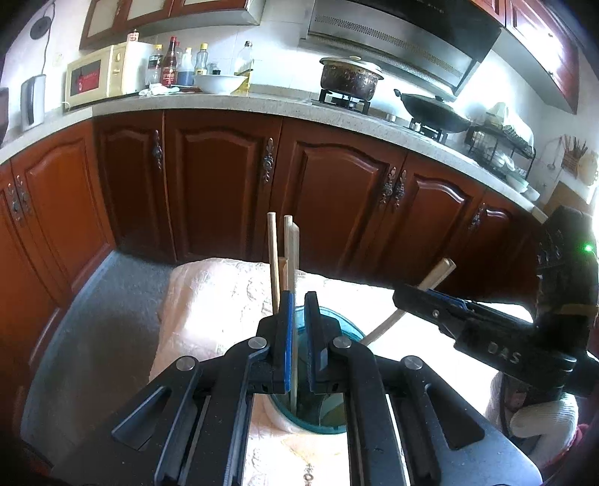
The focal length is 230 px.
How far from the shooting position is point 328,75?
2.224 feet

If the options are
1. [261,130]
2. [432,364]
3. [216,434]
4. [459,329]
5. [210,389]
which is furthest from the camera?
[261,130]

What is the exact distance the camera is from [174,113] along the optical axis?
1.908 ft

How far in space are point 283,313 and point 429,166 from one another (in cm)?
77.1

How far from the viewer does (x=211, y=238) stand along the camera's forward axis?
0.890 meters

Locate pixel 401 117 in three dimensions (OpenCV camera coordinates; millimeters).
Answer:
(573, -691, 1027)

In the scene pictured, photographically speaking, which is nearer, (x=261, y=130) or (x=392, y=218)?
(x=261, y=130)

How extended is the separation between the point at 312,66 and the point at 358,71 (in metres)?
0.431

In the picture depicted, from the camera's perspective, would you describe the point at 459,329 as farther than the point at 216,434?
Yes

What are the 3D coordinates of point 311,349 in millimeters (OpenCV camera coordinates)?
(6, 39, 79)

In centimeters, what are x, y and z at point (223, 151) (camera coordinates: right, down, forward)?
(-23.3, -29.7, 67.3)

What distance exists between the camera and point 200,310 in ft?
0.994

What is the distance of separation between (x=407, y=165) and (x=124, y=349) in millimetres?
1229

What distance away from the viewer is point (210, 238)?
0.890 meters

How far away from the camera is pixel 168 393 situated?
5.3cm

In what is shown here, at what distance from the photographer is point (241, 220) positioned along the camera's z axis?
830mm

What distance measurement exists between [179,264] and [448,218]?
118.9 cm

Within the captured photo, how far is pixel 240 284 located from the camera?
339 millimetres

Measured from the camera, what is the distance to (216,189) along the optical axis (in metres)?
0.758

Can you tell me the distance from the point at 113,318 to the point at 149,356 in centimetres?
25.8

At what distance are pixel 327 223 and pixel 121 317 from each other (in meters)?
0.947

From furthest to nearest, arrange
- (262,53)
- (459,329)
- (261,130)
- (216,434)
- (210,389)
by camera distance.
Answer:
1. (262,53)
2. (261,130)
3. (459,329)
4. (210,389)
5. (216,434)

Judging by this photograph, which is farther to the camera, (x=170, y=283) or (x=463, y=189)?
(x=463, y=189)
